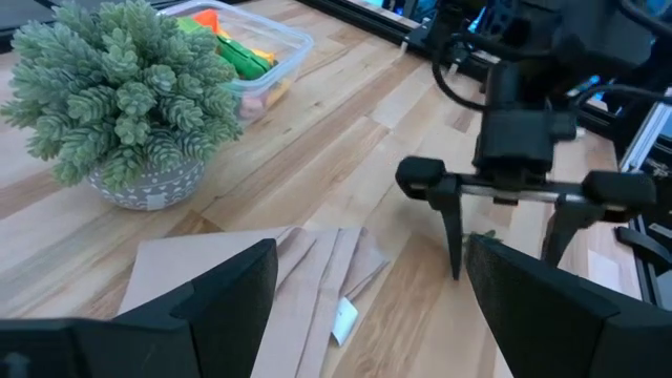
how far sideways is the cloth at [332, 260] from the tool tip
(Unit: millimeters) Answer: left: 16
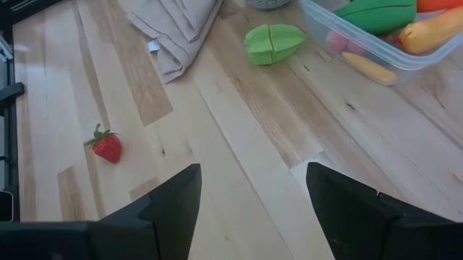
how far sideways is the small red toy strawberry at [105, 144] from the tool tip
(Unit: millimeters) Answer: left: 167
